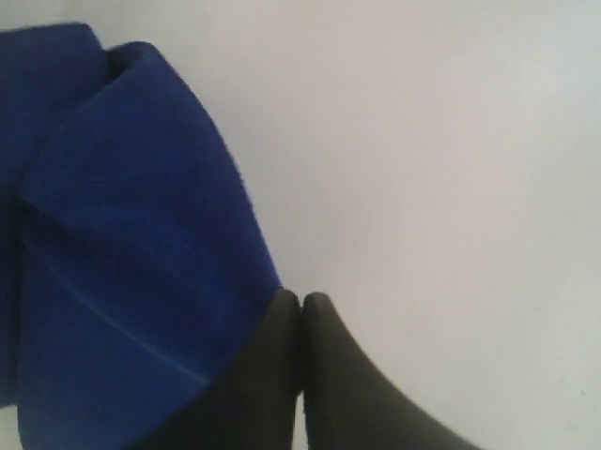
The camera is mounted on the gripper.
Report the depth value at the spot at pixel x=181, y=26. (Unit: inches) It's about 13.4 in away.
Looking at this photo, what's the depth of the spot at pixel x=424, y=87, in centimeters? Depth: 35.8 cm.
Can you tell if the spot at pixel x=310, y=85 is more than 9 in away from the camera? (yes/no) Yes.
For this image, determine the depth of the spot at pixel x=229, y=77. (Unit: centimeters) Approximately 34.2 cm.
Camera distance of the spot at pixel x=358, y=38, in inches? Approximately 13.9 in.
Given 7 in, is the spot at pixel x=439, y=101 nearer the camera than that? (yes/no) No.
